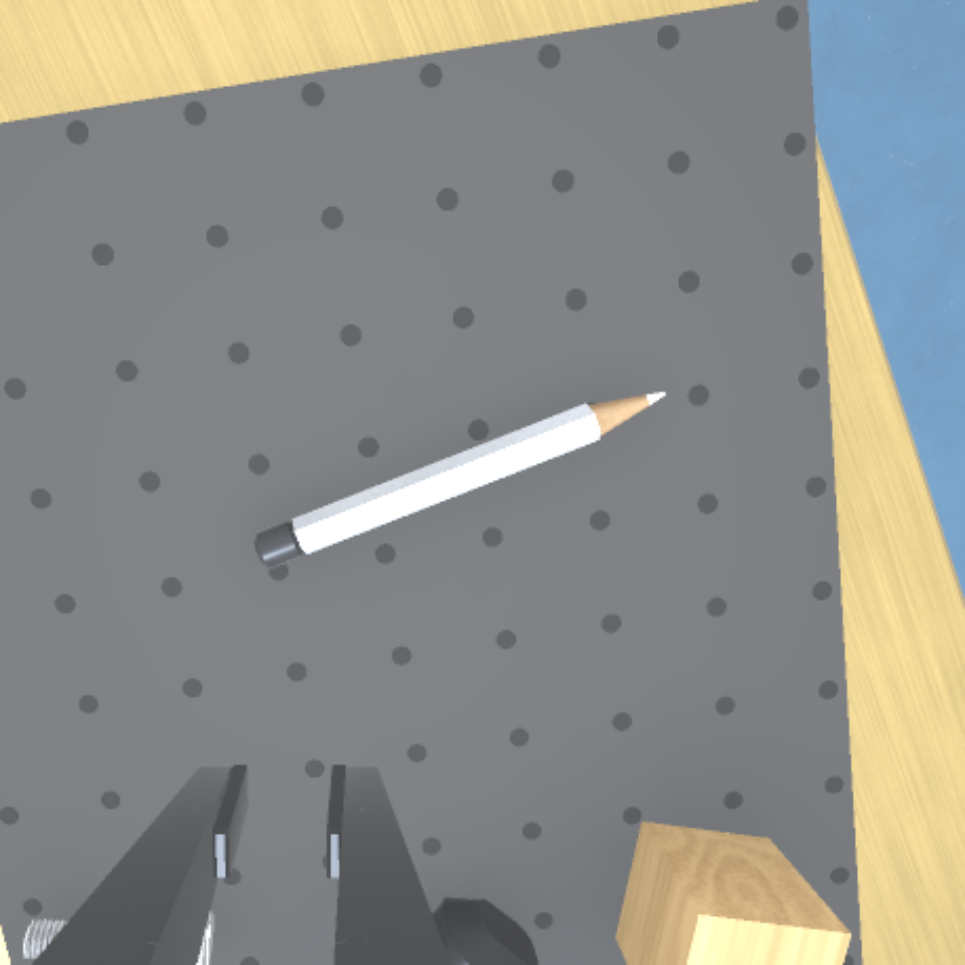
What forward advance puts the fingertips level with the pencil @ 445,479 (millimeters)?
Estimated 61 mm.
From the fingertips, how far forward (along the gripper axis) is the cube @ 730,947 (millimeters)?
Around 36 mm forward.
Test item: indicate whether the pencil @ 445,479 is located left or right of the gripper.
That's right.
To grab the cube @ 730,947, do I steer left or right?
Hmm, right.
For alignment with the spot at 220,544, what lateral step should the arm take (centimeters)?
From here, 2.2 cm left.
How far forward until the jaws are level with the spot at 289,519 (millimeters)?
The spot at 289,519 is 68 mm ahead.
